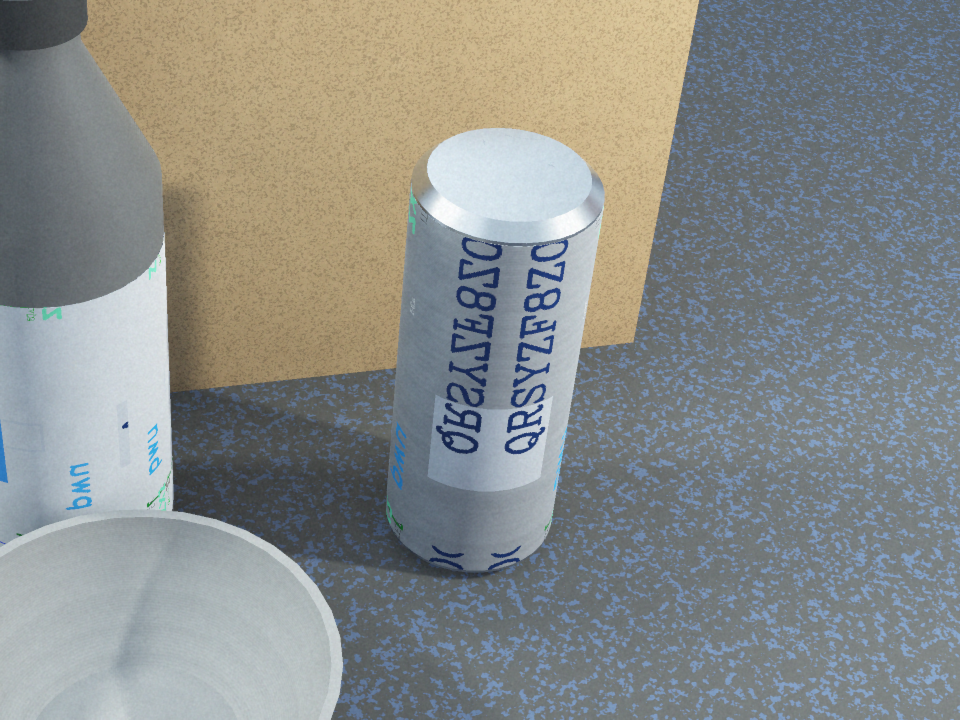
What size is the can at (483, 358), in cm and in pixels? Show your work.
Real size ≈ 13.8 cm
Edges: (453, 570), (516, 129)
Apparent size = √((516 - 453)² + (570 - 129)²) = 445 px
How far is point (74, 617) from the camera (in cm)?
48.3
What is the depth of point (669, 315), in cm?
64.0
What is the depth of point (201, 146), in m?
0.522
